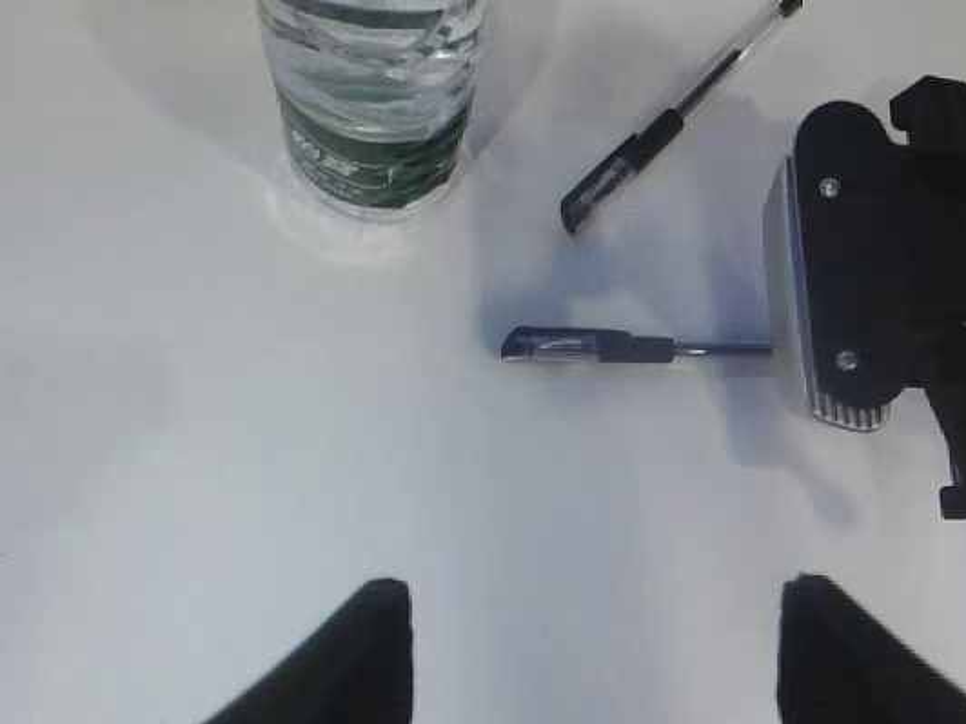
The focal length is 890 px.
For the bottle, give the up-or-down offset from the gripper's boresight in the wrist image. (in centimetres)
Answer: Up: 6.3cm
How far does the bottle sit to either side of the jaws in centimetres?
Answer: Left: 6.0cm
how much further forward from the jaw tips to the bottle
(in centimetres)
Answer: Approximately 15.4cm
